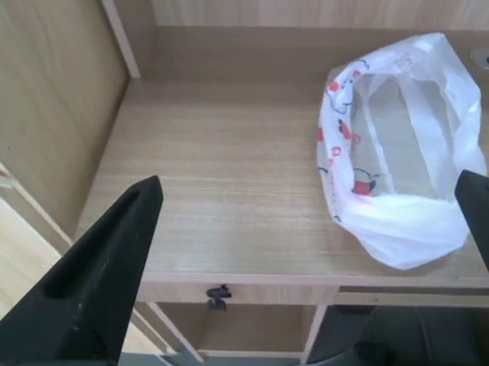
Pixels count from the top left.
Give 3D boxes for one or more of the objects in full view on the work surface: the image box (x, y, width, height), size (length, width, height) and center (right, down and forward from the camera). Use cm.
1. white plastic bag: [318, 33, 169, 236], [34.9, 20.0, 9.7], [19.2, -6.6, 47.3] cm

